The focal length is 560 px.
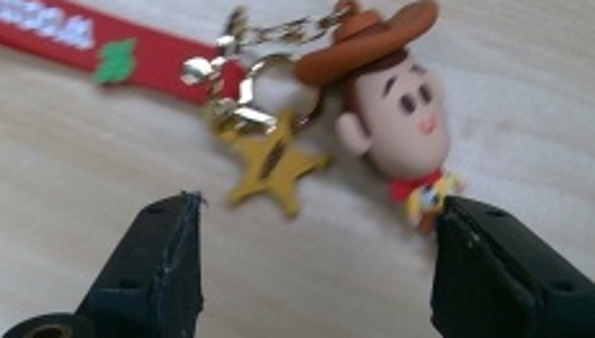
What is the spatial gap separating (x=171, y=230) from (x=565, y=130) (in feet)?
0.45

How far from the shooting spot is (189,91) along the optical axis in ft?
0.51

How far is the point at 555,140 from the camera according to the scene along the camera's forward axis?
17.5 centimetres

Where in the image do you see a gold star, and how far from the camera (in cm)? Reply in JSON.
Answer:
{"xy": [274, 166], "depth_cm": 15.6}

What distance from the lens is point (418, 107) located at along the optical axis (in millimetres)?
146

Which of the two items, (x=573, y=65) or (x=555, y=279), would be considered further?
(x=573, y=65)

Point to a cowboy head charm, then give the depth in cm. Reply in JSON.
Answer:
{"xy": [390, 104], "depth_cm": 14.5}

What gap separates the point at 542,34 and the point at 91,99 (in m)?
0.14

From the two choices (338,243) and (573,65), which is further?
(573,65)

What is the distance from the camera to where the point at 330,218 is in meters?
0.16

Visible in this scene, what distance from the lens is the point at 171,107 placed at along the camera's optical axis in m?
0.16

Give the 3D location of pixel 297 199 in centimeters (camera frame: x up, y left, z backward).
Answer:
(-0.9, 0.0, -15.9)

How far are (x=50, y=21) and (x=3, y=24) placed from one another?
0.01 metres

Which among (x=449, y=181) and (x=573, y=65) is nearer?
(x=449, y=181)

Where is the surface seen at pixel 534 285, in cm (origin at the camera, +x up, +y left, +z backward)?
(-1.5, -3.1, -7.4)

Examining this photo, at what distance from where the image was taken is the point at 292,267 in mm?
156

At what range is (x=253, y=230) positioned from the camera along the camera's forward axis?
15.7 cm

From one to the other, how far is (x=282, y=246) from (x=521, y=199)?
0.07 meters

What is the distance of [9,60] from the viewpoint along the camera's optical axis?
157mm
